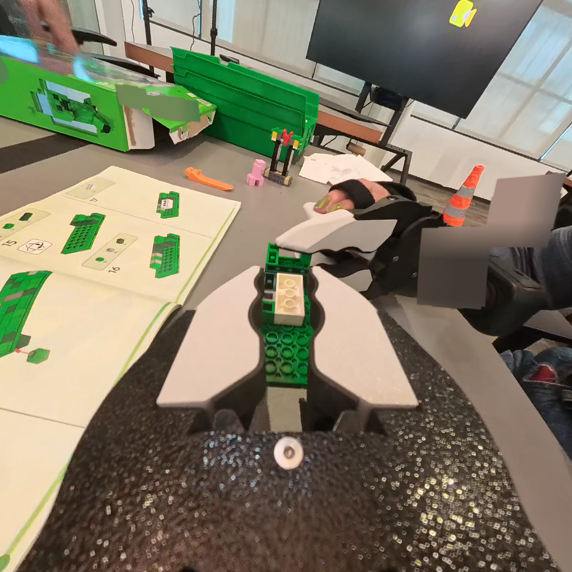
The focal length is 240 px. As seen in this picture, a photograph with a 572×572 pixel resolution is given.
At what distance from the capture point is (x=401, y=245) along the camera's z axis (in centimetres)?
19.5

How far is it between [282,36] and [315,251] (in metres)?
4.281

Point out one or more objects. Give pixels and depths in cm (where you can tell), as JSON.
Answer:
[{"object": "open instruction booklet", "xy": [108, 278], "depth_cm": 19.5}, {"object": "green box", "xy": [62, 105], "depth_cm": 33.3}, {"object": "grey table", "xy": [263, 216], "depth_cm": 34.4}, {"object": "long green lego assembly", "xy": [286, 349], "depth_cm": 12.4}, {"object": "green bin", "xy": [247, 102], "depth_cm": 48.7}, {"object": "small model", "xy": [281, 158]}]

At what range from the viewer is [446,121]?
3489mm

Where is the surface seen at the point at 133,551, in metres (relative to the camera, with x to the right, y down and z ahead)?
(-0.024, 0.042, 0.038)

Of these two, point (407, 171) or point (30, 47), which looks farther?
point (407, 171)

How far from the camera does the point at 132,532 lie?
4.0cm

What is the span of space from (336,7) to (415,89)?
0.959 m

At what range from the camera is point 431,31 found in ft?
6.621

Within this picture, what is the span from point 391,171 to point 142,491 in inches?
179.70

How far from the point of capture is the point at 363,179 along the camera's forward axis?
0.217 metres

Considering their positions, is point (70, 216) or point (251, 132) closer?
point (70, 216)

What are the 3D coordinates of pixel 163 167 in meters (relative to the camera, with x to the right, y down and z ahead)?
(-0.189, -0.183, 0.372)

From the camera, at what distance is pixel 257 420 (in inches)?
5.95

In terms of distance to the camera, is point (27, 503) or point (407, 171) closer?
point (27, 503)

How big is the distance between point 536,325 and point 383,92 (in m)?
2.726

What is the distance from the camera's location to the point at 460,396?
65mm

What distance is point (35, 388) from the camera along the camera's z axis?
0.415 ft
